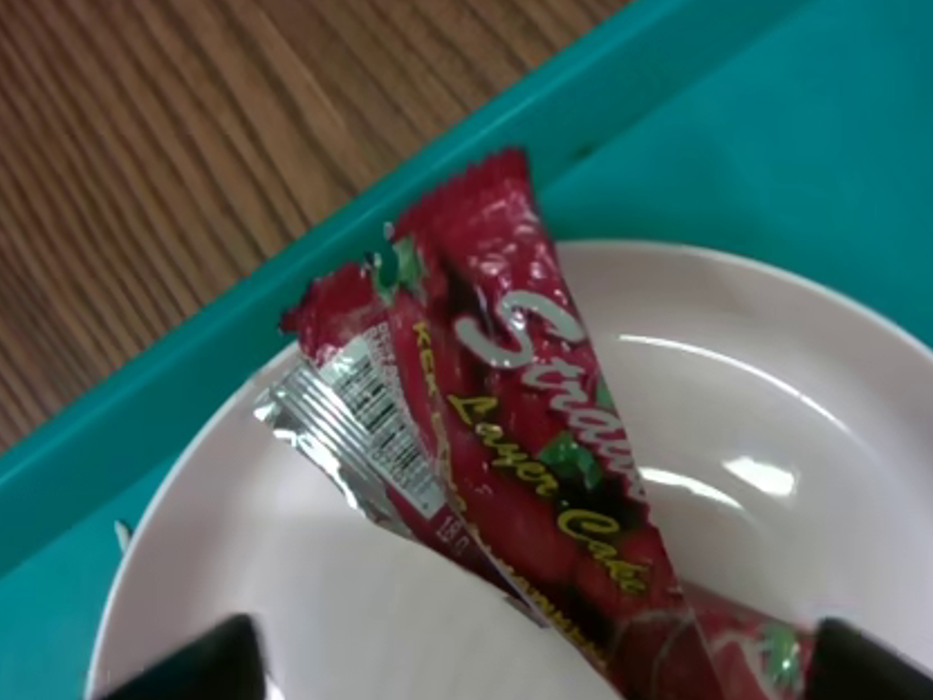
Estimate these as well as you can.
<question>Where does the snack wrapper at [539, 505] lie vertically with respect to the gripper's line of approach, according to the wrist camera?</question>
<answer>1.5 cm up.</answer>
<question>How far is the snack wrapper at [539, 505] laterally from where the fingertips are?</question>
<answer>0.1 cm to the right.</answer>
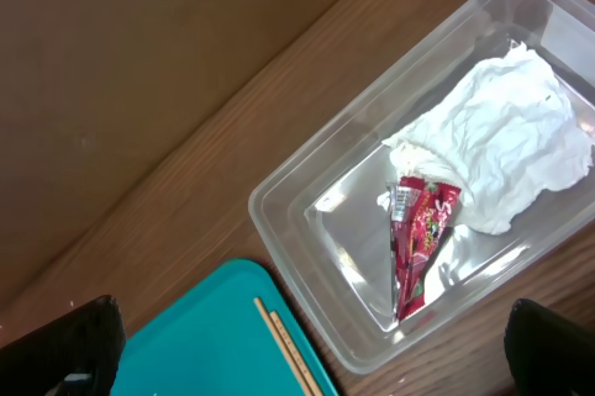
<question>How far is the red wrapper laterally from where the fingertips are?</question>
<answer>9.3 cm to the right.</answer>
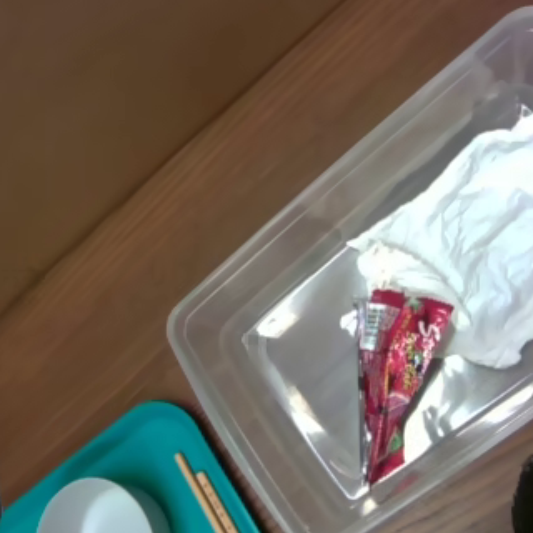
<question>How far is the wrapper at [395, 362] laterally from where the fingertips are?</question>
<answer>9.3 cm to the right.</answer>
